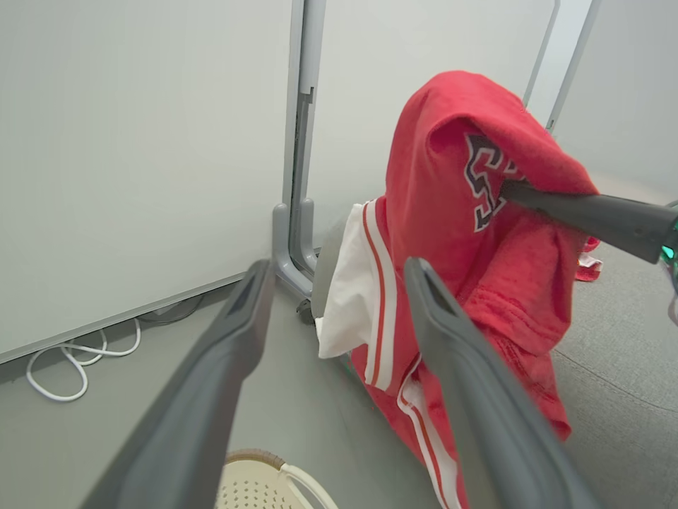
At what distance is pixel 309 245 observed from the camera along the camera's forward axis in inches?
36.42

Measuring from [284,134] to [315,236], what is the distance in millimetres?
301

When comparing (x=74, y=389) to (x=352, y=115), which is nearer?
(x=74, y=389)

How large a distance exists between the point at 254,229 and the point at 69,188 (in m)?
0.352

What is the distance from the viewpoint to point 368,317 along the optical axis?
0.214m

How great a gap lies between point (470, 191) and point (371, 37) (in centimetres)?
74.9

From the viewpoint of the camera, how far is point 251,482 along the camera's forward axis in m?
0.413

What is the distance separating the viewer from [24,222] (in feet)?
1.665

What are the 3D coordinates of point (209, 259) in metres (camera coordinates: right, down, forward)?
(-0.279, 0.011, 0.757)

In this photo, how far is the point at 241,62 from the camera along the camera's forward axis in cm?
60.4

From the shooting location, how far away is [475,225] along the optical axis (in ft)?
0.544

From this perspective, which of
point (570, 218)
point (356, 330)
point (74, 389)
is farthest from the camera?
point (74, 389)

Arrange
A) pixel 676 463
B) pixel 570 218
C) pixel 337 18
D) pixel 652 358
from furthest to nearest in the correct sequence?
pixel 337 18 → pixel 652 358 → pixel 676 463 → pixel 570 218

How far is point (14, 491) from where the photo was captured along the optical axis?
46.7 centimetres

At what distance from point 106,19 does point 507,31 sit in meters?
1.104

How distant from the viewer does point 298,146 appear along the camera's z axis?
0.774 m

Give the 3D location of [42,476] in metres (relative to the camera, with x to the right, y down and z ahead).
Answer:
(-0.425, 0.319, 0.489)

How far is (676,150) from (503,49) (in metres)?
0.619

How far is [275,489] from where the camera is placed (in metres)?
0.403

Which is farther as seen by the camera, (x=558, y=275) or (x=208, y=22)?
(x=208, y=22)

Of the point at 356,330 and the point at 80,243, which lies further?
the point at 80,243

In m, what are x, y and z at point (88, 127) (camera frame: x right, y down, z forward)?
(-0.370, -0.188, 0.506)

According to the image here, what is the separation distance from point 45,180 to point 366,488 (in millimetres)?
663
